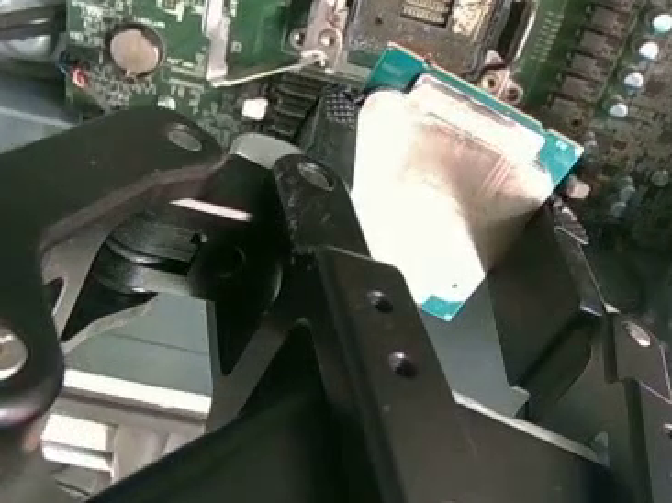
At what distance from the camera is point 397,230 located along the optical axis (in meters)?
0.15

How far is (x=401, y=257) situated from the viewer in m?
0.15

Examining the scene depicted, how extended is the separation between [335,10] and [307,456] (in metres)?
0.24

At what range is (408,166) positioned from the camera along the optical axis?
14.2 centimetres

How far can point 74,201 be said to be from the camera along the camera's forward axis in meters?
0.08

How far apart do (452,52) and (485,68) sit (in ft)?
0.05

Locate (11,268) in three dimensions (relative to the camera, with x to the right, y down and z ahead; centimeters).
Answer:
(-3.1, 0.2, 7.1)

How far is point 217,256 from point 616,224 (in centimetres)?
28.1

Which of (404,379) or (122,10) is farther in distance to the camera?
(122,10)

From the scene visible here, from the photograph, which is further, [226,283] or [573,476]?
[226,283]

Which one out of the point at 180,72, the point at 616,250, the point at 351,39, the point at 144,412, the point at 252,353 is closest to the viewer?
the point at 252,353

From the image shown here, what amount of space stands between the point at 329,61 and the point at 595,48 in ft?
0.36

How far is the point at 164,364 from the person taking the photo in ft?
0.76

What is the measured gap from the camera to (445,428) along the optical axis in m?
0.07

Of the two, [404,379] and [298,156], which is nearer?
[404,379]

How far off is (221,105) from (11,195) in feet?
0.83

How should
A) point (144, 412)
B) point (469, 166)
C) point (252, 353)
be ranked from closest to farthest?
point (252, 353) → point (469, 166) → point (144, 412)

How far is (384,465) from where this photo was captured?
66 mm

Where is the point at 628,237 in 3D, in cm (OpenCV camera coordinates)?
(14.5, -0.7, 35.0)

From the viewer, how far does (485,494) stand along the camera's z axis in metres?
0.07

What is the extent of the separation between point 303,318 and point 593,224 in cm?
29.0

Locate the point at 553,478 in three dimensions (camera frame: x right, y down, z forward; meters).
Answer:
(0.025, 0.026, 0.084)

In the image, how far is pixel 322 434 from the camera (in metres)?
0.07
